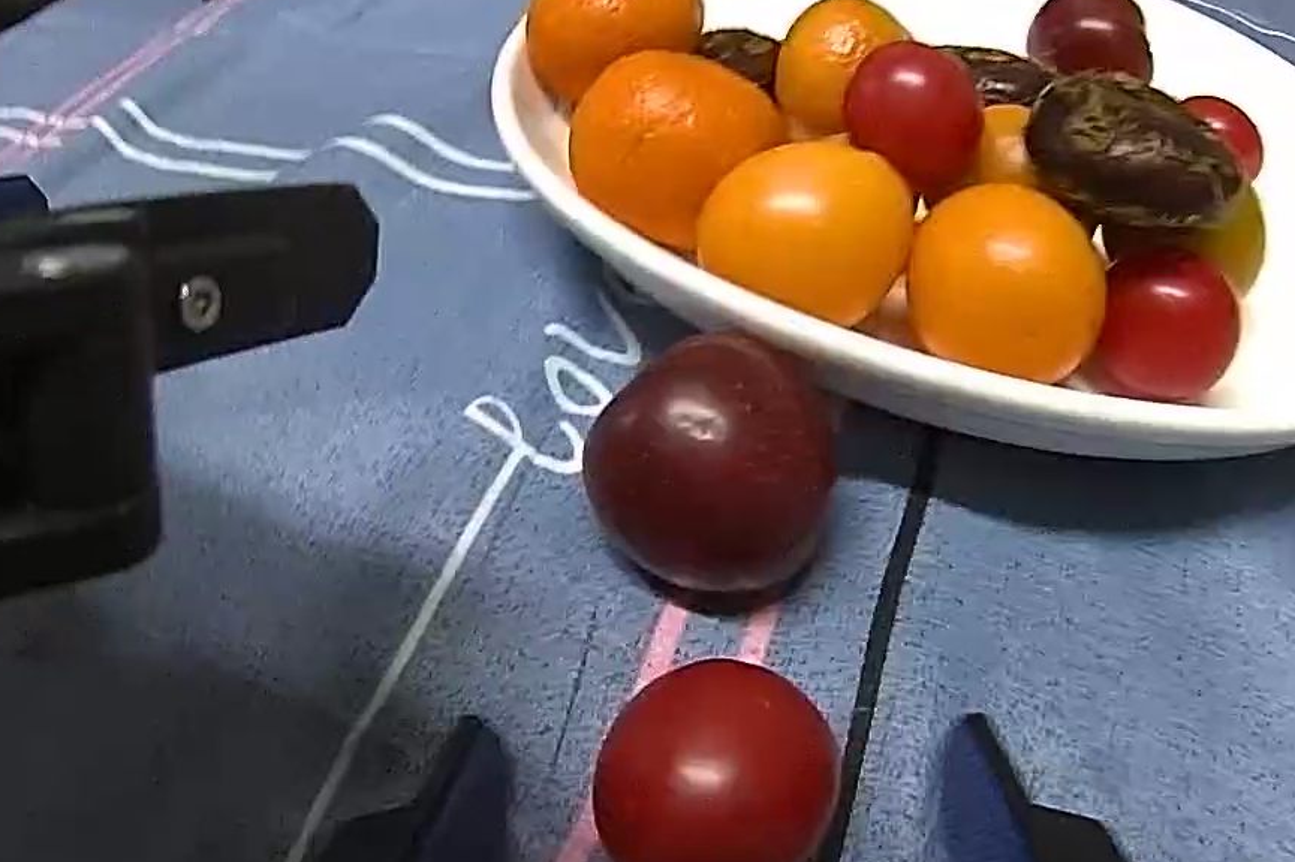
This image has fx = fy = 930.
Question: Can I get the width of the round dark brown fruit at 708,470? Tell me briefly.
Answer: Something like 4 centimeters.

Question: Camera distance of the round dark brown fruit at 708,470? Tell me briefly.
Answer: I'd estimate 13 centimeters.

